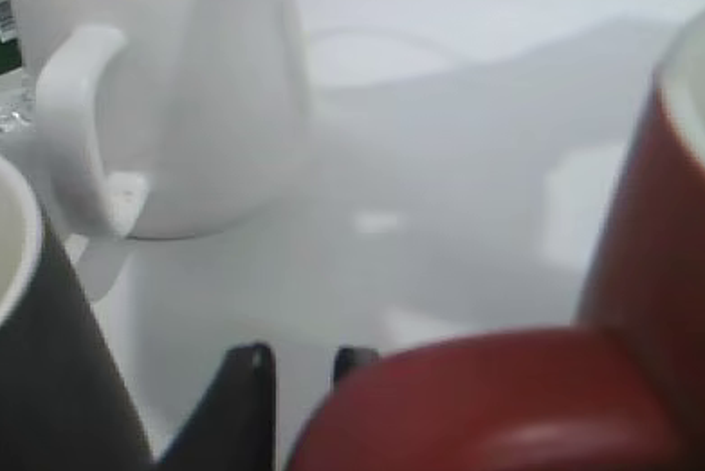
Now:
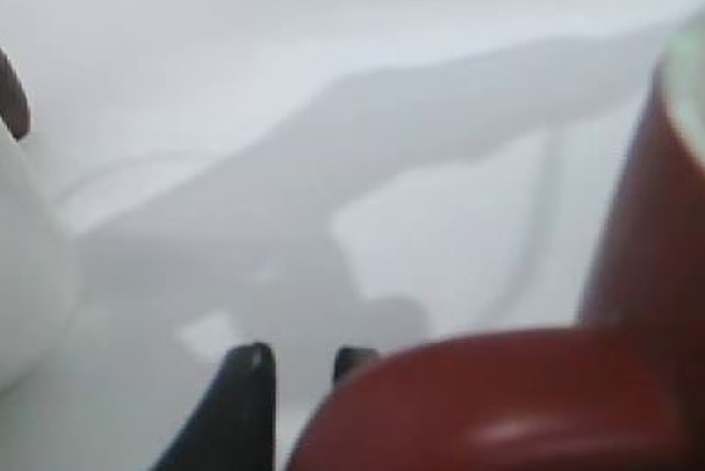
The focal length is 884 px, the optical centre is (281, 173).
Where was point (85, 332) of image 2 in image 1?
[305, 195]
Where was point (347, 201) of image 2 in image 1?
[597, 143]
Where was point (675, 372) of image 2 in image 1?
on the gripper
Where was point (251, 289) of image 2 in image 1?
[481, 202]
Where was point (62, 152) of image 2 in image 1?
[301, 15]
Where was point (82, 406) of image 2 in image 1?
[295, 263]
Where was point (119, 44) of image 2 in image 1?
out of view
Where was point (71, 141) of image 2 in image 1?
[311, 7]
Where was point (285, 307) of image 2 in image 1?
[516, 230]
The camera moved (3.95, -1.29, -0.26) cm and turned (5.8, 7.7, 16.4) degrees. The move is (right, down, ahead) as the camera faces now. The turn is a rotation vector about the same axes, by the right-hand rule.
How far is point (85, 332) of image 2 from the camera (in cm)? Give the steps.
In image 1: (305, 195)
Lens distortion: small
With the camera's turn undone = (305, 195) rotated by (-5.8, -7.7, -16.4) degrees = (205, 294)
Shift in x = 205 - 85 = 120 px
Pixels from centre = 205 - 281 = -76 px
Depth = (focal length · move right - pixels from centre · move ahead) / shift = (884 · 3.95 - (-76) · (-0.26)) / 120 = (3491.8 - 19.76) / 120 = 3472.04 / 120 = 28.9 cm
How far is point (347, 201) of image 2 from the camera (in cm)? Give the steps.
In image 1: (597, 143)
Lens distortion: small
With the camera's turn undone = (597, 143) rotated by (-5.8, -7.7, -16.4) degrees = (461, 163)
Shift in x = 461 - 347 = 114 px
Pixels from centre = 461 - 281 = 180 px
Depth = (focal length · move right - pixels from centre · move ahead) / shift = (884 · 3.95 - 180 · (-0.26)) / 114 = (3491.8 - (-46.8)) / 114 = 3538.6 / 114 = 31.0 cm
